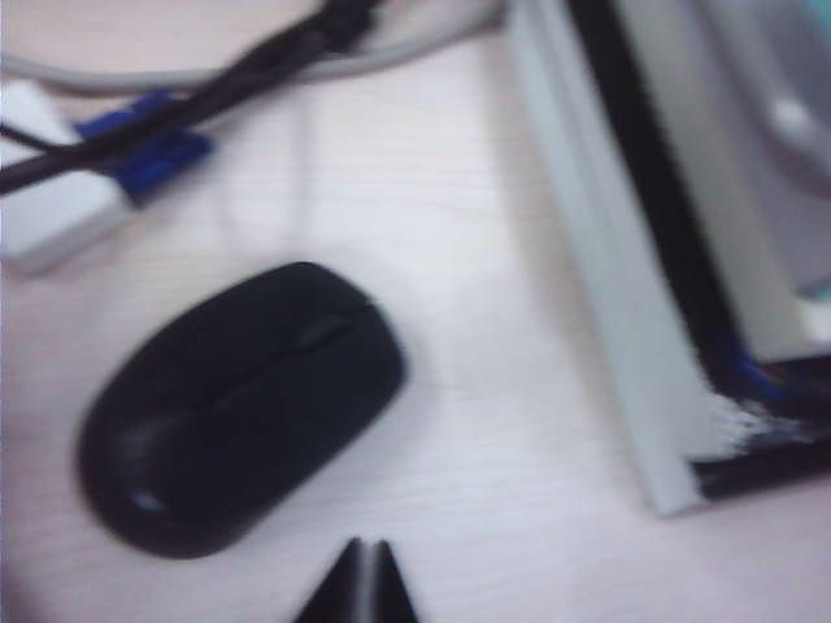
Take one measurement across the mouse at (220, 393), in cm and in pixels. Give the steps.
Physical size ≈ 6.0 cm
Edge pixels: (163, 326), (299, 485)
Size in pixels = √((299 - 163)² + (485 - 326)²) = 209 px
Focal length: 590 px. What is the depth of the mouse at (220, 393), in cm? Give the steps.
Distance = focal length · physical size / size in pixels = 590 · 6.0 / 209 = 16.9 cm
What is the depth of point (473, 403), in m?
0.203
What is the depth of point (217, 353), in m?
0.164
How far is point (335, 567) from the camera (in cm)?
8.6
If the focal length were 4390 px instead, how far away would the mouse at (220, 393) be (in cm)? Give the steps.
Distance = focal length · physical size / size in pixels = 4390 · 6.0 / 209 = 126.0 cm
